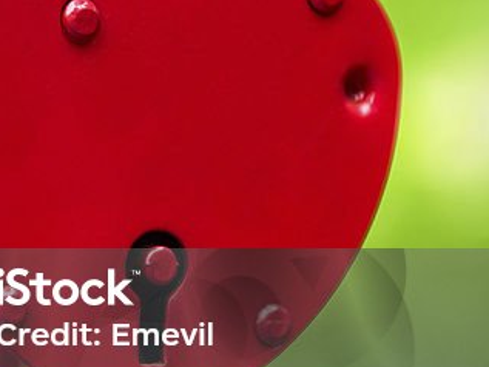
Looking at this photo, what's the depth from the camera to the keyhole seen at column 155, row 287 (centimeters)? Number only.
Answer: 27.9
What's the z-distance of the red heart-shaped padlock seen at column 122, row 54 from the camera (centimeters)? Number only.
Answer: 27.7
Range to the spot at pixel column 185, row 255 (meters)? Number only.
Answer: 0.280
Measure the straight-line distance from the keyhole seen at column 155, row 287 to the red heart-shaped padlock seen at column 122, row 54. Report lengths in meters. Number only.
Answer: 0.023
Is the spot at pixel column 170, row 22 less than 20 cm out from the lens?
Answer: No
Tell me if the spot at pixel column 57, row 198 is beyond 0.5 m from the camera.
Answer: No
